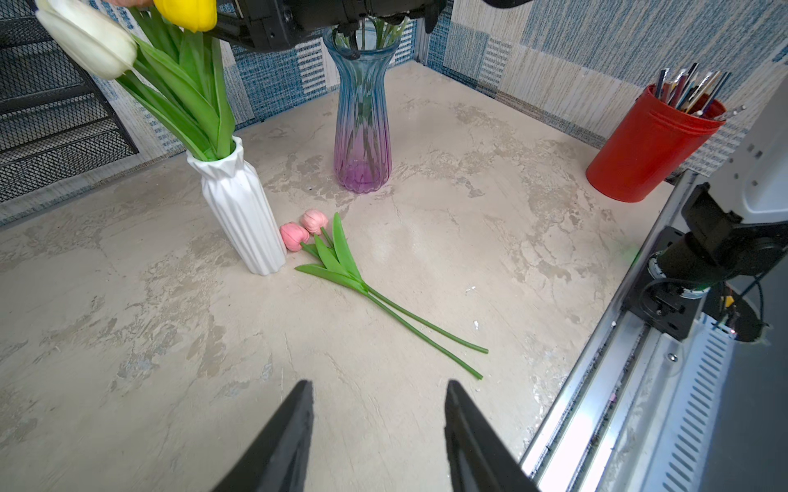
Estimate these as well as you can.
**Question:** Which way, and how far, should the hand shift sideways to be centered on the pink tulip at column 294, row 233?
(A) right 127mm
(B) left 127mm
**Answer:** (B) left 127mm

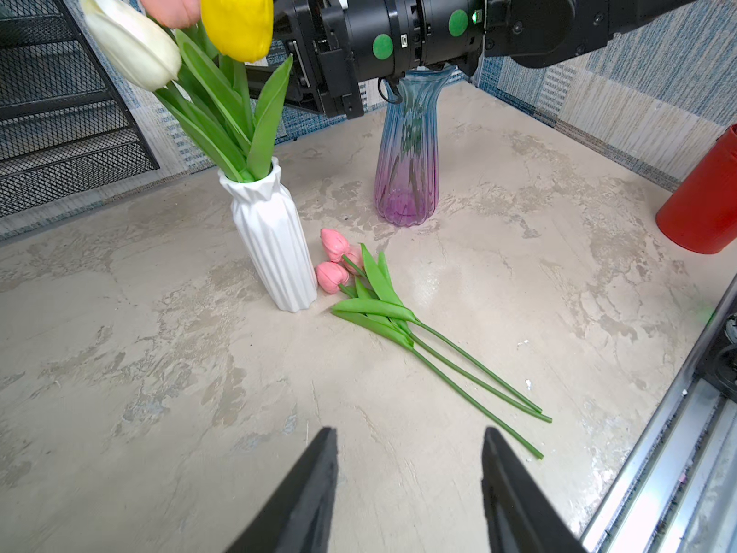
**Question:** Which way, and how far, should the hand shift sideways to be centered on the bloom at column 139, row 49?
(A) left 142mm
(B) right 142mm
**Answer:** (A) left 142mm

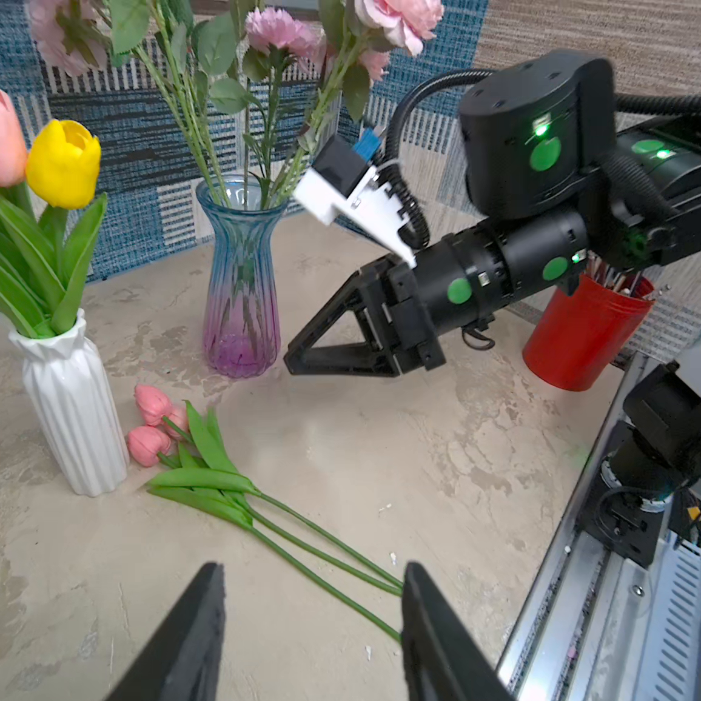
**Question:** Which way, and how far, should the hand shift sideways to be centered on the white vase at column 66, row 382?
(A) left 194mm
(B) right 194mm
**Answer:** (A) left 194mm

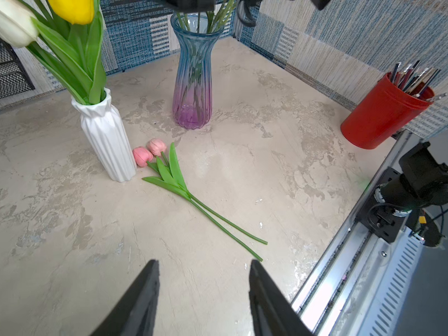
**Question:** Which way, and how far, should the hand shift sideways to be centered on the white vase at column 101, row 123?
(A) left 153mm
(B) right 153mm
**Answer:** (A) left 153mm

